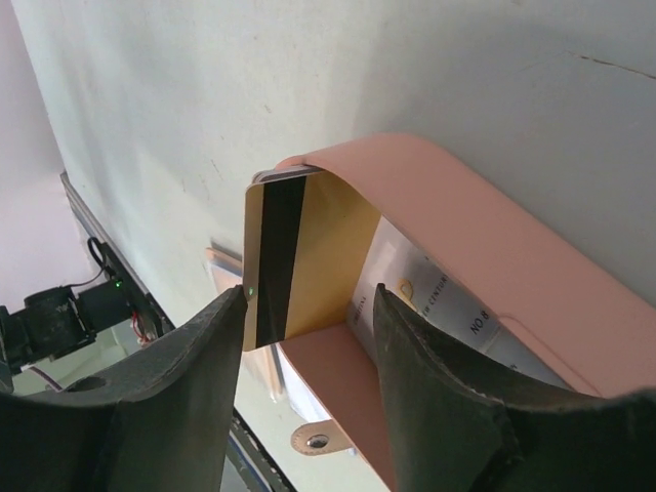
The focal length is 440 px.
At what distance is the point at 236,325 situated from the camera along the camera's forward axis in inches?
4.94

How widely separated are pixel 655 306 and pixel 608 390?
3.5cm

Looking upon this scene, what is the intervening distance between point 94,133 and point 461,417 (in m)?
0.519

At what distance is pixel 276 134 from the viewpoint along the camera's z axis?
20.8cm

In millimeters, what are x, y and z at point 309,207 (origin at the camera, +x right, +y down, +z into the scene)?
(-7, -13, 148)

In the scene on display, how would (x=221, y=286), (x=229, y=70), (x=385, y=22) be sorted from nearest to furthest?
1. (x=385, y=22)
2. (x=229, y=70)
3. (x=221, y=286)

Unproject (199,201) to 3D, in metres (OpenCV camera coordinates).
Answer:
(-0.092, -0.032, 0.313)

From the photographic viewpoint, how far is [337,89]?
0.544 feet

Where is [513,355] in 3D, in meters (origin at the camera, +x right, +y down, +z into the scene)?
(0.057, 0.034, 0.138)

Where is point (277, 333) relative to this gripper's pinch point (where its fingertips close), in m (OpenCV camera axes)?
(-0.014, 0.020, 0.036)

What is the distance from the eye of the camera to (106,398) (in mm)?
60

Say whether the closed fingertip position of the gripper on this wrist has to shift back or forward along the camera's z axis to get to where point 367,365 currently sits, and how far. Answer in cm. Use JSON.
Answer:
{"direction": "forward", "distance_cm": 4.1}

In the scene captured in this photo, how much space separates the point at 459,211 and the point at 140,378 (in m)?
0.084

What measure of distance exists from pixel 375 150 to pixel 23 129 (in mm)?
776

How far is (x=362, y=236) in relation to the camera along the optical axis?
0.170 m

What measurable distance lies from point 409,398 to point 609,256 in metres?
0.065

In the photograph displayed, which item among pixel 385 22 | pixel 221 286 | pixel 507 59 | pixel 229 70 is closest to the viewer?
pixel 507 59

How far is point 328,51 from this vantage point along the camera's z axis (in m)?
0.162

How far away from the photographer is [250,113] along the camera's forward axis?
0.717 ft

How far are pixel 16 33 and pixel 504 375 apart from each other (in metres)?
0.800

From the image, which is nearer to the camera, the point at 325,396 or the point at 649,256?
the point at 649,256

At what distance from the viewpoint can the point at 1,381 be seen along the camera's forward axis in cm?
26.7

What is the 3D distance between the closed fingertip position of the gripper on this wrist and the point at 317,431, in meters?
0.086

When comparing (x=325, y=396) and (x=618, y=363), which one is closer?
(x=618, y=363)

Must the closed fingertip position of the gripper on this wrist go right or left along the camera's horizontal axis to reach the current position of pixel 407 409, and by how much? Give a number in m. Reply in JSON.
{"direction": "right", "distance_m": 0.024}

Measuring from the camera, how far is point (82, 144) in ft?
1.783

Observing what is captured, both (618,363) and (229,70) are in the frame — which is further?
(229,70)
